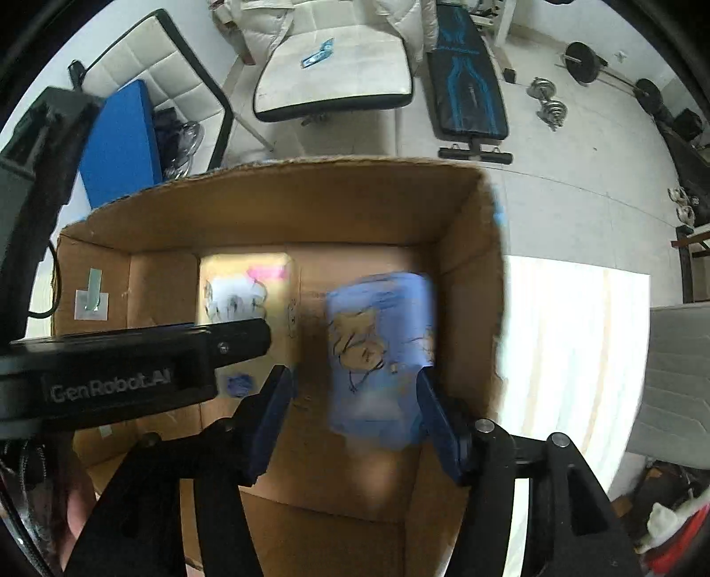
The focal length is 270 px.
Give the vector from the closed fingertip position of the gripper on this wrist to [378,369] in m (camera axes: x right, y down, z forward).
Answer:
(0.013, 0.001, 0.019)

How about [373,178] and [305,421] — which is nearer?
[373,178]

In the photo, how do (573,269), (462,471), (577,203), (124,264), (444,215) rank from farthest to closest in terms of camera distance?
(577,203) → (124,264) → (573,269) → (444,215) → (462,471)

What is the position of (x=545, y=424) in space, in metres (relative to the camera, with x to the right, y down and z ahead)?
(0.175, 0.112, 0.185)

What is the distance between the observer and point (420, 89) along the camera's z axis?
0.874 meters

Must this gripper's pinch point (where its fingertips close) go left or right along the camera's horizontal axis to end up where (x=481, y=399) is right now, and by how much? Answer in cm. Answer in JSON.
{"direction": "right", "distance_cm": 5.0}

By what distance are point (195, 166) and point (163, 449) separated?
0.765 metres

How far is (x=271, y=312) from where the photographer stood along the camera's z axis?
0.163 metres

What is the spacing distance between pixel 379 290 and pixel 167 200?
13.6 centimetres

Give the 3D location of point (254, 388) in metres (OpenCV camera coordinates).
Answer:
(-0.064, 0.057, 0.165)

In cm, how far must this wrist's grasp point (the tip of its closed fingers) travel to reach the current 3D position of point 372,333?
3.0

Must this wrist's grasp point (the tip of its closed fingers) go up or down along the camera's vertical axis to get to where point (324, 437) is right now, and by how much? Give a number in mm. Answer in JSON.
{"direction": "down", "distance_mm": 68}

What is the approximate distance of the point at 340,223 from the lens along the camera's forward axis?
0.161 metres

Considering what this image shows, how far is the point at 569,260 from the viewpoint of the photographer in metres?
0.791

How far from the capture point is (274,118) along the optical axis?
0.590 m

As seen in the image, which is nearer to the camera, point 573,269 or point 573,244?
point 573,269

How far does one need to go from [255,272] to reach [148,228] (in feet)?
0.348

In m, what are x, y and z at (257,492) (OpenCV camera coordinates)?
(-0.090, 0.179, 0.199)

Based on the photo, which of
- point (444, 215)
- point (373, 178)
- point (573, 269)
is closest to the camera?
point (373, 178)

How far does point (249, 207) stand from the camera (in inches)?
5.53

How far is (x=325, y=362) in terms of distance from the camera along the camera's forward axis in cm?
19.4

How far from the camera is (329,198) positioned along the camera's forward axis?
0.129m

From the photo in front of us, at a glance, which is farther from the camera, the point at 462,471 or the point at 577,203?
the point at 577,203

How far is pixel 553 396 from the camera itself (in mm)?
184

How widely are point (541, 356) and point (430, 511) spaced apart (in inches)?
5.98

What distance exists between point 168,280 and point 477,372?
0.264m

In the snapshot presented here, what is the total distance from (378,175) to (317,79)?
2.285 ft
